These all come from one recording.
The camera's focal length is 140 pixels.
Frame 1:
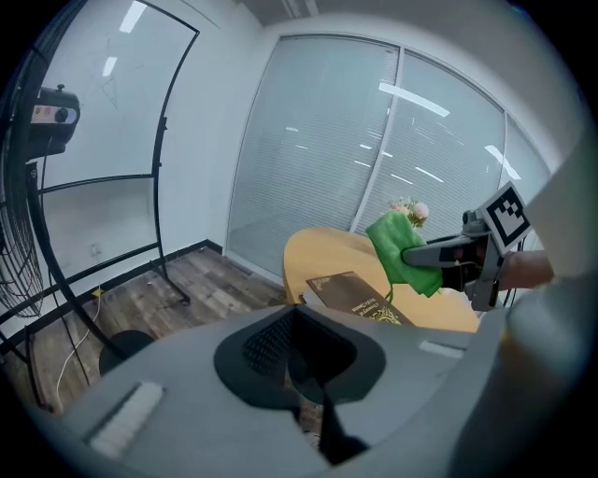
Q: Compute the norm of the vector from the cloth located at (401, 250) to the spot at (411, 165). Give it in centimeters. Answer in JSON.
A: {"estimate_cm": 98.5}
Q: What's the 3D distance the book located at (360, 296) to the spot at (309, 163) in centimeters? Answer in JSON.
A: {"estimate_cm": 97.5}
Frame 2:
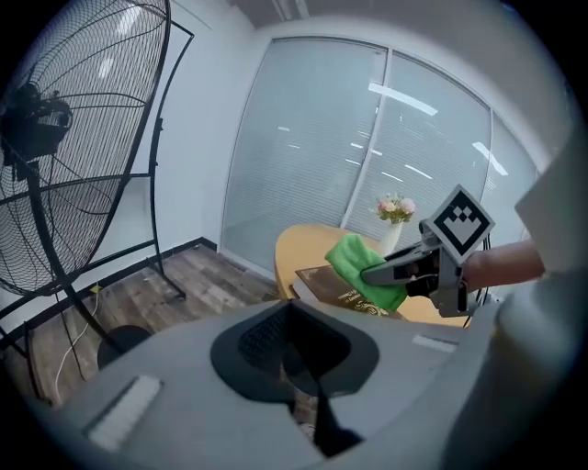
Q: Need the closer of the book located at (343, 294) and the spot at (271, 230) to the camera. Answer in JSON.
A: {"estimate": "book located at (343, 294)"}
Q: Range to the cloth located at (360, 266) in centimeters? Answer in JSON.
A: {"estimate_cm": 22.1}
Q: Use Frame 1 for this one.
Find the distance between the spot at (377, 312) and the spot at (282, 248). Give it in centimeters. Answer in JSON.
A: {"estimate_cm": 104.1}
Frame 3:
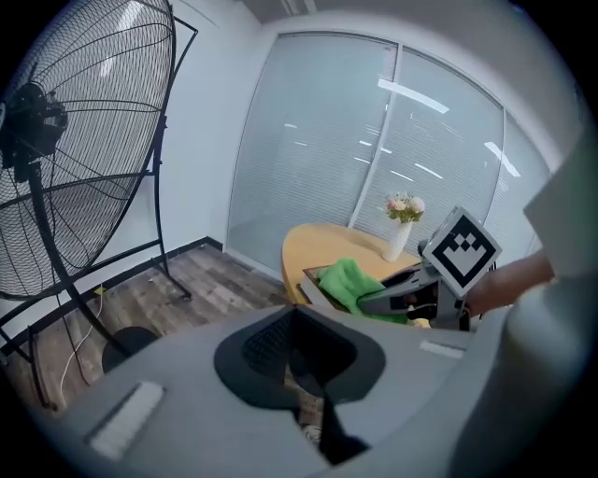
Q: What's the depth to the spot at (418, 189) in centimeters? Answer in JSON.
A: {"estimate_cm": 79.2}
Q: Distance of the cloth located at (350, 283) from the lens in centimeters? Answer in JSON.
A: {"estimate_cm": 22.7}
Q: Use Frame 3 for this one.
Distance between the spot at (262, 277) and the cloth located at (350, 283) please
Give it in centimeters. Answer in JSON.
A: {"estimate_cm": 121.4}
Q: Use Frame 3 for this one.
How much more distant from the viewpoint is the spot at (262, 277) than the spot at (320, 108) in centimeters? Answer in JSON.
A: {"estimate_cm": 49.6}
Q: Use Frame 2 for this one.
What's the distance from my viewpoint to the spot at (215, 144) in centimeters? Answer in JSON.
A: {"estimate_cm": 113.1}
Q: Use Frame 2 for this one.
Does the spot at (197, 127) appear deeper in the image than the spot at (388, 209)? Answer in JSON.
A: {"estimate": true}
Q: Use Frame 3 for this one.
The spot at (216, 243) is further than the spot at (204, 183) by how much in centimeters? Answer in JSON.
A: {"estimate_cm": 25.7}
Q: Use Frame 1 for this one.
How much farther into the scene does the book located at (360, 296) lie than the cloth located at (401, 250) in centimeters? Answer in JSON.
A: {"estimate_cm": 5.9}
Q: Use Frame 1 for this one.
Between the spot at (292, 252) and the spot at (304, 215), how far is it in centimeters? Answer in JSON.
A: {"estimate_cm": 69.1}
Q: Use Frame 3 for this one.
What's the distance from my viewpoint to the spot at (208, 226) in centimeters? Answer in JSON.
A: {"estimate_cm": 145.2}
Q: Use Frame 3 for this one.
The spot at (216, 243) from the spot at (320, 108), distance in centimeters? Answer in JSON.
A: {"estimate_cm": 162.0}
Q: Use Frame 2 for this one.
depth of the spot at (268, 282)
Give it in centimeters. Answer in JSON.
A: {"estimate_cm": 130.7}
